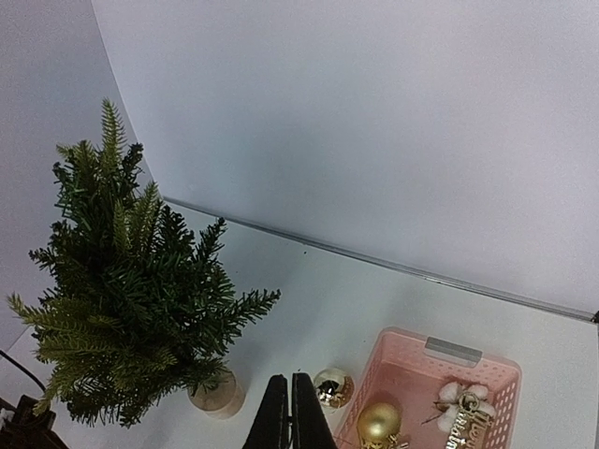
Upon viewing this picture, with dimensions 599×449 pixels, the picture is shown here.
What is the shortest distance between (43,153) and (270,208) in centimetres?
52.5

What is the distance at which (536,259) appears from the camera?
17.17 inches

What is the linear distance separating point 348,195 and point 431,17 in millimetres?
329

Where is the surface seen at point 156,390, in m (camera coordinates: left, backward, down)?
(0.117, -0.236, 0.143)

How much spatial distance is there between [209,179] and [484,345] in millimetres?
654

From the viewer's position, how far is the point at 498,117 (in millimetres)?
344

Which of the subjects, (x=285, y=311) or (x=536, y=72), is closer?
(x=536, y=72)

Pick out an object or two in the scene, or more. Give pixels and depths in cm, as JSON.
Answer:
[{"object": "gold lettered ornament", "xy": [464, 425], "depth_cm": 33.6}]

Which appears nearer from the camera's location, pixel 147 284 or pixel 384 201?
pixel 147 284

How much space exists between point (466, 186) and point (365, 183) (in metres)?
0.167

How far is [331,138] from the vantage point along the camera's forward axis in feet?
1.641

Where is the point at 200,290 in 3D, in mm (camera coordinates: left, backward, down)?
(67, -223, 47)

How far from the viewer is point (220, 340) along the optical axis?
9.77 inches

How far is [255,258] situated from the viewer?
653mm

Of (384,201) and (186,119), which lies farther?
(186,119)

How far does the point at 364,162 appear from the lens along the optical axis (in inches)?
19.64

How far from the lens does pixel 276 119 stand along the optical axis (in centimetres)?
52.5

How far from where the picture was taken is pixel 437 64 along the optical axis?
34.4cm
